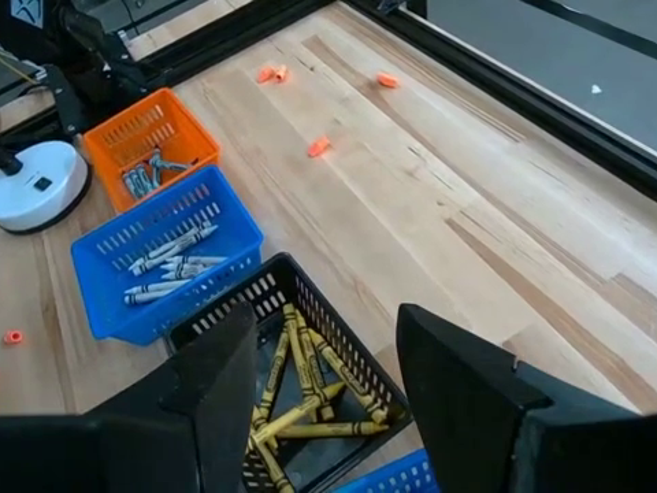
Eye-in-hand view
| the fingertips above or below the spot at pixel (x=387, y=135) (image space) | below |
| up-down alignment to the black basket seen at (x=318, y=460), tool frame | down: 19.2 cm |
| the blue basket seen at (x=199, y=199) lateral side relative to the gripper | left |
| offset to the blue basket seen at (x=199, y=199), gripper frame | left: 10.1 cm, down: 5.3 cm, forward: 32.4 cm |
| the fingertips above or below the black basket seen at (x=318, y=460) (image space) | above |
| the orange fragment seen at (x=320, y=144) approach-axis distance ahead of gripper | 39.0 cm |
